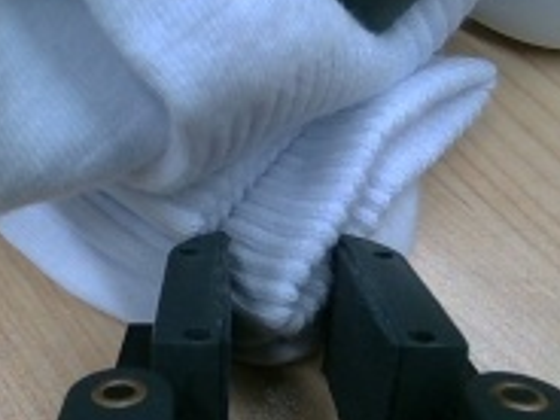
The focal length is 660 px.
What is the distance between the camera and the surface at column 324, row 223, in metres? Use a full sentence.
Measured from the camera, the surface at column 324, row 223 is 0.093 metres away.
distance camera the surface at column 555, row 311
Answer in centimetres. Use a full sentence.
The depth of the surface at column 555, row 311 is 11.7 centimetres.
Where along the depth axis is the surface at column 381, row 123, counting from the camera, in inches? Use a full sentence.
The surface at column 381, row 123 sits 3.9 inches from the camera.
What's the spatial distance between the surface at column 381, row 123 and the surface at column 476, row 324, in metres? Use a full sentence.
The distance from the surface at column 381, row 123 to the surface at column 476, row 324 is 0.040 metres.
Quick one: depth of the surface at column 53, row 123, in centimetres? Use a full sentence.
In camera coordinates, the surface at column 53, row 123 has a depth of 7.4 centimetres.
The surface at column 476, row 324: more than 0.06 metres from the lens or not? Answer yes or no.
yes
